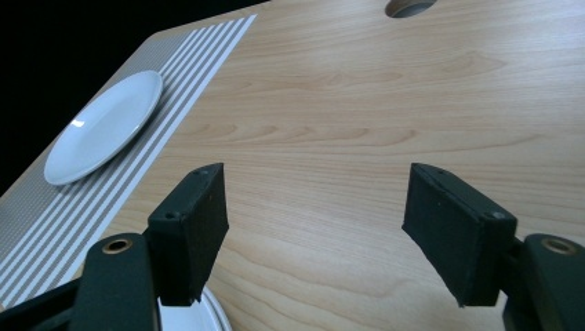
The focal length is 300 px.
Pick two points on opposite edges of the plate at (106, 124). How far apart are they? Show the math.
True size ≈ 20.2 cm
Edges: (48, 182), (158, 73)
Size in the image = sqrt((158 - 48)^2 + (182 - 73)^2) = 155 px
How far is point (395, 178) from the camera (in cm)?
18.9
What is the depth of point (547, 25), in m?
0.205
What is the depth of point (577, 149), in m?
0.153
